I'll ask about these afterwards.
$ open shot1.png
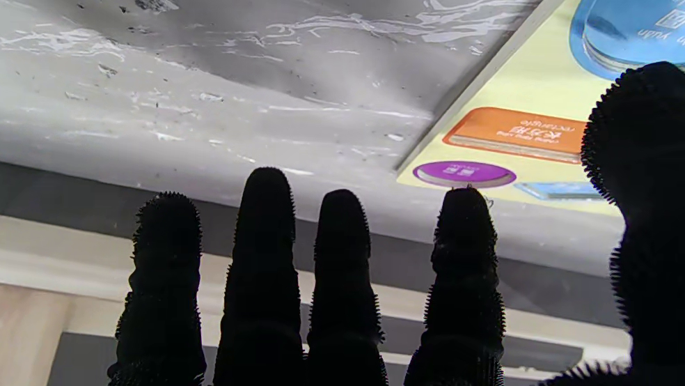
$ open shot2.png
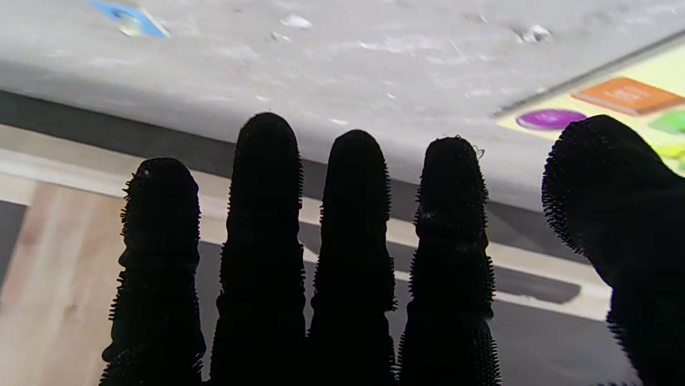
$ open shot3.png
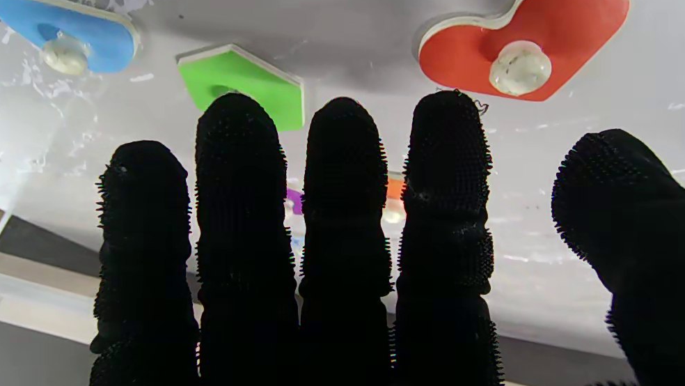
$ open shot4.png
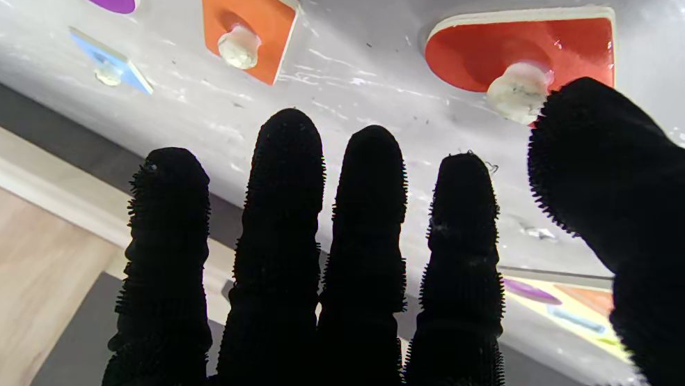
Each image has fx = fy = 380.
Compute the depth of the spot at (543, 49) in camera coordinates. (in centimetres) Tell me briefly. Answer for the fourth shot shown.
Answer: Around 8.4 cm.
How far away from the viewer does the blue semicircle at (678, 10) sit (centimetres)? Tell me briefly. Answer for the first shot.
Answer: Approximately 7.7 cm.
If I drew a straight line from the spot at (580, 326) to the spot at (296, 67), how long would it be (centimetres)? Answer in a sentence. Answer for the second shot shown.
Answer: It's about 76.8 cm.
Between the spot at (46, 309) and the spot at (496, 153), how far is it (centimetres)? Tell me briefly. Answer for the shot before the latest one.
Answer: Around 75.8 cm, point to point.
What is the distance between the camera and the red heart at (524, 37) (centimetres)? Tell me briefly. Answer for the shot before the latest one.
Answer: 9.5 cm.
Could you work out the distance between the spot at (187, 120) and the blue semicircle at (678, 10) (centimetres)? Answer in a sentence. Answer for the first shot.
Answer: It comes to 18.1 cm.
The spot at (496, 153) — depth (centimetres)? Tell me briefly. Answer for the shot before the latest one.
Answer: Approximately 15.1 cm.
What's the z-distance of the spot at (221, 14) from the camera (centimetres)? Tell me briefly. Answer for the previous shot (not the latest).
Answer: About 10.9 cm.
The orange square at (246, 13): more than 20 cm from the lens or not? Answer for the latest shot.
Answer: no
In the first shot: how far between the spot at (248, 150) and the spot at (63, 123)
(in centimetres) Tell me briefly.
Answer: Somewhere around 10.9 cm.
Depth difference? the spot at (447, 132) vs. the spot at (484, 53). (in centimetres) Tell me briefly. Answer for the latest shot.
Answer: 4.6 cm farther.
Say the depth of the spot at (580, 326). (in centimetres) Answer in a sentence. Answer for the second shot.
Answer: It's about 75.3 cm away.
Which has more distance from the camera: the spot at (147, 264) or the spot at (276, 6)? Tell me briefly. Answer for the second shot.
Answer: The spot at (276, 6), by depth.
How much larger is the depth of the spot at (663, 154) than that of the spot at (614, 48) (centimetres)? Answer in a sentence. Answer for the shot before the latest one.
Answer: It's 3.5 cm deeper.
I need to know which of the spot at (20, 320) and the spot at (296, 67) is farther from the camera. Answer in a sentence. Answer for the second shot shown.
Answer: It would be the spot at (20, 320).
